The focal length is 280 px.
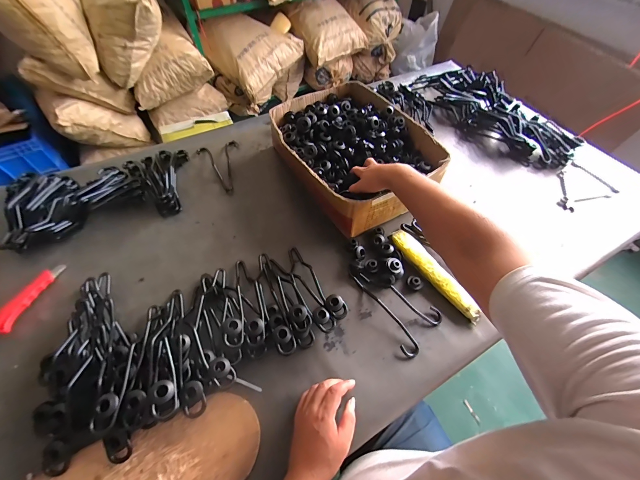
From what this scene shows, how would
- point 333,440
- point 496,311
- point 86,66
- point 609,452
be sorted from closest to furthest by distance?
point 609,452 → point 496,311 → point 333,440 → point 86,66

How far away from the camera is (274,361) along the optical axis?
1.672 ft

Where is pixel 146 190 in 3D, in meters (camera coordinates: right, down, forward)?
(-0.443, -0.127, 0.709)

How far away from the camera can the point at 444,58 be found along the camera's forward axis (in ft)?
7.21

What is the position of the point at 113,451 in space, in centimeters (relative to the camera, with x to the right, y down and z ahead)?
(-30.1, 30.9, 40.5)

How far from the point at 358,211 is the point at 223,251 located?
0.32m

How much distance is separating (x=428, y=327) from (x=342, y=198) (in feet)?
1.04

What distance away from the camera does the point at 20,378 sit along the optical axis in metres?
0.47

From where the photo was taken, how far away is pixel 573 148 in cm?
87.8

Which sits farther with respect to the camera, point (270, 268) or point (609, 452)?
point (270, 268)

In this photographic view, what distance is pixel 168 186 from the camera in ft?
2.23

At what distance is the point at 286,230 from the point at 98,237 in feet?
1.42

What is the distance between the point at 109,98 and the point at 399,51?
1889 mm

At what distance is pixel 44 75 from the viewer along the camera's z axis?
1.23 meters

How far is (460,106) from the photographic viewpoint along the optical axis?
3.042 ft

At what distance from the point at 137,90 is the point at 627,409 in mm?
1915

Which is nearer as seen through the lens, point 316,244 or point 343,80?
point 316,244

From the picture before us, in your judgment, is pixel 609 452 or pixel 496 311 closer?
pixel 609 452

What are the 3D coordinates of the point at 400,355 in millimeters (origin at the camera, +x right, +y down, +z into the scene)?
(153, 221, 529)

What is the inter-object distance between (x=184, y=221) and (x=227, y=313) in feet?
0.97

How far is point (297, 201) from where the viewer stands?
75.4 cm

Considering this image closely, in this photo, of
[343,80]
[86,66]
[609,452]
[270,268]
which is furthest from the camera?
[343,80]

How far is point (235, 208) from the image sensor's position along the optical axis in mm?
719
